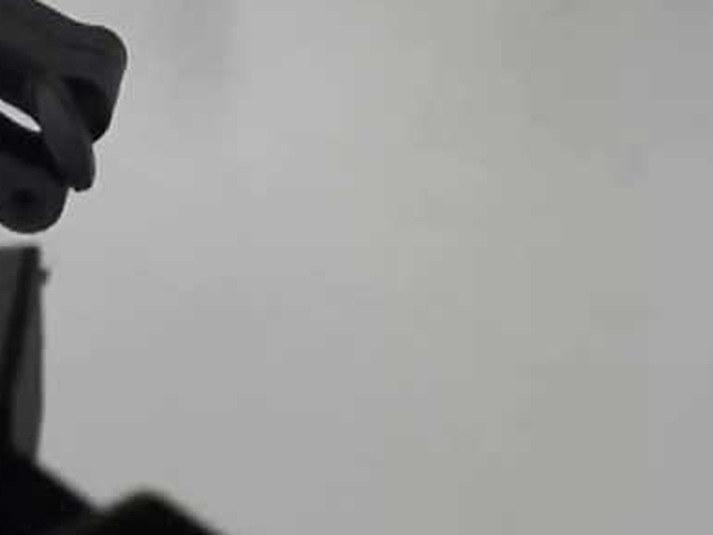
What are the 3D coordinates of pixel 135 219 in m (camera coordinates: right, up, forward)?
(-0.116, 0.025, 0.701)

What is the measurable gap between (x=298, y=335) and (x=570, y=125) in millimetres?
180

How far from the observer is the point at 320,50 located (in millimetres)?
660

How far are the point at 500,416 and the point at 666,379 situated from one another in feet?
0.282

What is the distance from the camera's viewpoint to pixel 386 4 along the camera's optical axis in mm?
650

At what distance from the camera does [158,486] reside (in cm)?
77.6

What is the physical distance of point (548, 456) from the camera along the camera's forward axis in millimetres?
761

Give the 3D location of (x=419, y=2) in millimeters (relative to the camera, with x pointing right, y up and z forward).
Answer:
(30, 127, 650)

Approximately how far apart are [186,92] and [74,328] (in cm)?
15.2

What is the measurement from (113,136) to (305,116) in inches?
3.91

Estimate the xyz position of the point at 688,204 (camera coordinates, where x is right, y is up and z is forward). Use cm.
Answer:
(15.9, 3.2, 69.0)

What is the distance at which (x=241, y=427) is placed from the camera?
0.758 meters

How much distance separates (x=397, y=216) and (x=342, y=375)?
99 millimetres

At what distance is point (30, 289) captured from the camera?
14.3 cm

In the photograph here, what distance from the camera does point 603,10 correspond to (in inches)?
25.53

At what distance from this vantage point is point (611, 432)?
2.469 feet

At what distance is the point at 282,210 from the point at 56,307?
137 millimetres

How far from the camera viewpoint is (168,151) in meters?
0.683
